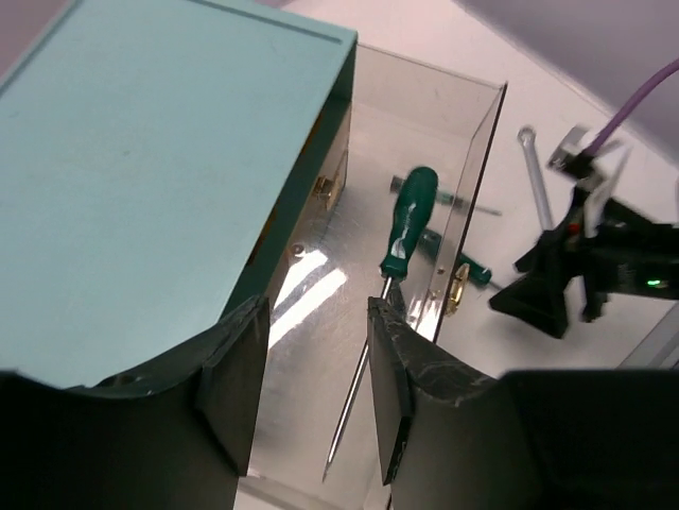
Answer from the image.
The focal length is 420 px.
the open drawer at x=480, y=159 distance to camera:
30.7 cm.
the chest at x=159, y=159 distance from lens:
28.1 cm.
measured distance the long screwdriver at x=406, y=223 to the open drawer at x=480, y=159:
7.1 cm.
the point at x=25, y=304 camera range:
24.2 cm.
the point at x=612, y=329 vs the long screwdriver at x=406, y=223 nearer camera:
The long screwdriver at x=406, y=223.
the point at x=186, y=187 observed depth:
27.4 cm.
